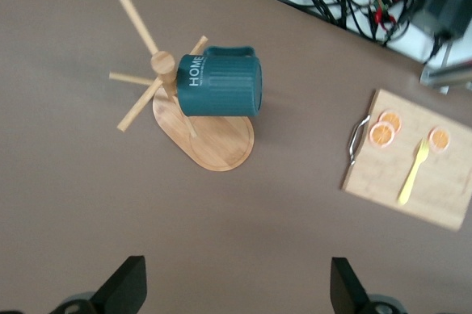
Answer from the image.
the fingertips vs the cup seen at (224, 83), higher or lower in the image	lower
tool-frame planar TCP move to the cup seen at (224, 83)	left by 3 centimetres, up by 13 centimetres
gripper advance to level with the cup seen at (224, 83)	23 centimetres
